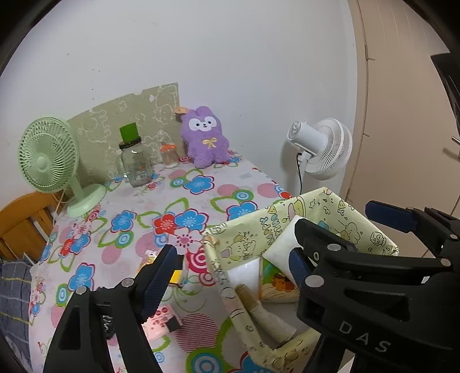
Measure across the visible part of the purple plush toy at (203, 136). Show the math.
Physical size ≈ 11.7 cm
Edge pixels: (186, 142), (221, 131)
Apparent size = √((221 - 186)² + (142 - 131)²) = 37 px
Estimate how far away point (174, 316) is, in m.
0.191
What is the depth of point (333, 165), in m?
0.597
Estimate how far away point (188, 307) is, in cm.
20.8
